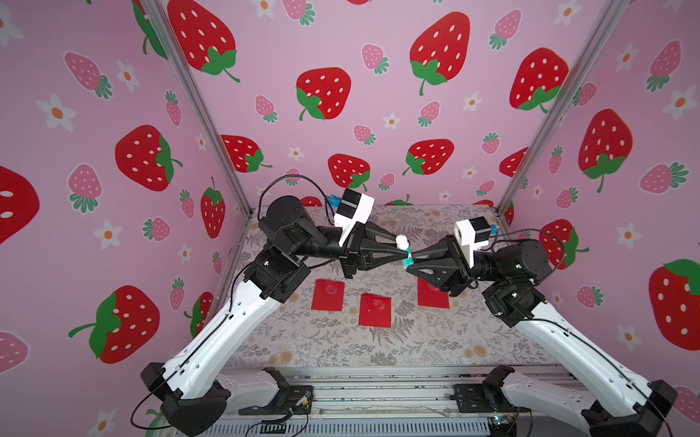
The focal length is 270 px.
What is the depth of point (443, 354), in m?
0.838
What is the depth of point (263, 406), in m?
0.615
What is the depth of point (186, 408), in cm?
36.7
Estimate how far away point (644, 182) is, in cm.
63.3
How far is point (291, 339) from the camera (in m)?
0.870
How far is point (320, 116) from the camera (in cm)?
94.1
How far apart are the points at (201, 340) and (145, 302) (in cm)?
42.7
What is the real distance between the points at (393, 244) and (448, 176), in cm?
81.7
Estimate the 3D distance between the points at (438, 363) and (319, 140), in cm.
87.7
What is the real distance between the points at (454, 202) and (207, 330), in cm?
112.7
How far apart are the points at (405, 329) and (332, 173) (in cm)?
68.4
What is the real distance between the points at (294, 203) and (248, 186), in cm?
88.1
